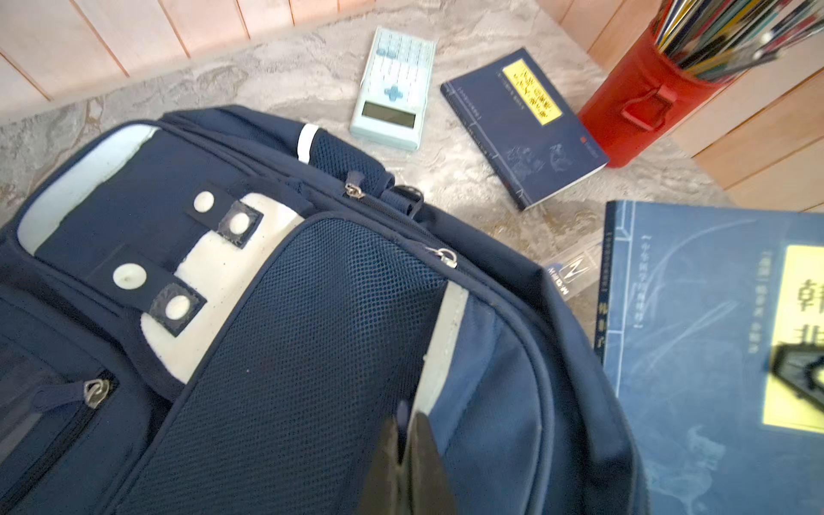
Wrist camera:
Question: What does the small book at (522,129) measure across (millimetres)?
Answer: 188 mm or so.

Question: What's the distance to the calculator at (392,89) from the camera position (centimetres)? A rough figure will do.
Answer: Somewhere near 34 cm.

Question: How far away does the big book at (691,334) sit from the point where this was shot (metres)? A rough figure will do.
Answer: 0.16 m or so.

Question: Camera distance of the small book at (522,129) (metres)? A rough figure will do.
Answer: Around 0.36 m.

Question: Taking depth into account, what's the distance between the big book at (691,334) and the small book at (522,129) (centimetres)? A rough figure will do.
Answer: 28 cm

